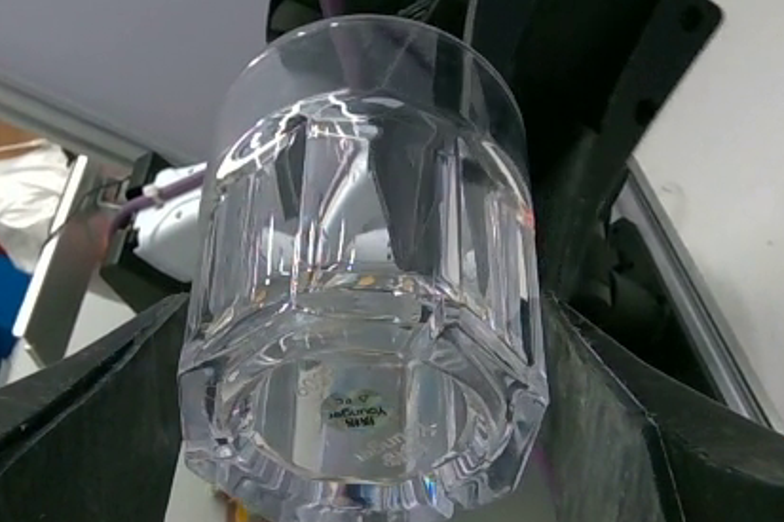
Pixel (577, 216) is 32.8 centimetres above the table.
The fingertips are 39.2 centimetres off the table.
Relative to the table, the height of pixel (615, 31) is 32.9 centimetres.
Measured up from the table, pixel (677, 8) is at 31.8 centimetres.
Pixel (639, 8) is 32.6 centimetres above the table.
